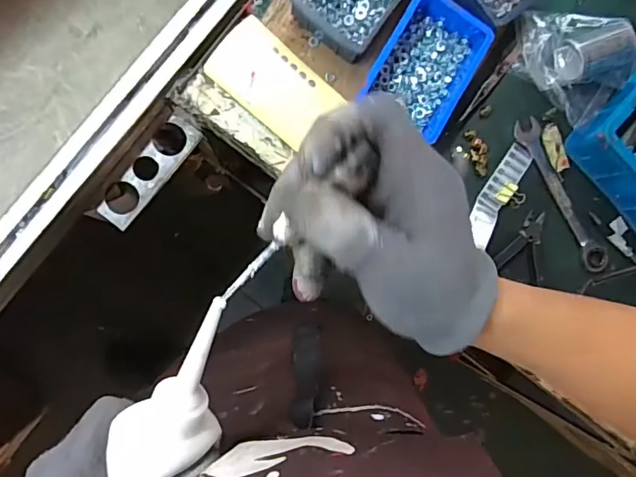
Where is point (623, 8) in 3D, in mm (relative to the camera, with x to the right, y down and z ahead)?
(383, -288, 628)

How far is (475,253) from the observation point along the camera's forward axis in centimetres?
23.1

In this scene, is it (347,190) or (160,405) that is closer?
(347,190)

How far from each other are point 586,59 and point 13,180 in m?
0.642

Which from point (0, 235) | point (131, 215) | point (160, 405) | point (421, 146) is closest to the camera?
point (421, 146)

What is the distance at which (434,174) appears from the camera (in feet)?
0.700

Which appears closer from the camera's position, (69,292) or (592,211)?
(592,211)

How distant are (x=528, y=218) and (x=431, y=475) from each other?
0.459 metres

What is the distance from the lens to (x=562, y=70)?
58.2 cm

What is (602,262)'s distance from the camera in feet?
2.009

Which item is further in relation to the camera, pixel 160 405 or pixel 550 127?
pixel 550 127

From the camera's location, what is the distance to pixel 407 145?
0.206m

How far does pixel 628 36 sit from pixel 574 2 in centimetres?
8.2

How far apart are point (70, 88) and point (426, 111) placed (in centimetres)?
38.7

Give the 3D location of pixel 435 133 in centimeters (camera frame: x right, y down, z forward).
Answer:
(12.5, -11.1, 53.6)

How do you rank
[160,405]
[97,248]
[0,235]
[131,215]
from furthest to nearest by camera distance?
[97,248] → [131,215] → [0,235] → [160,405]

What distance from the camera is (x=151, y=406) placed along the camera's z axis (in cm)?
27.5

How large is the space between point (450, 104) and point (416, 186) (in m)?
0.368

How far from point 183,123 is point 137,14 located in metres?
0.123

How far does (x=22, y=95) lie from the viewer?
21.59 inches

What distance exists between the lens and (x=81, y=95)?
1.834 ft

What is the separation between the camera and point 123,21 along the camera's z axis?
0.559m

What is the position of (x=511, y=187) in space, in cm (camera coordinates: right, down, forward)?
(23.1, -6.0, 59.7)
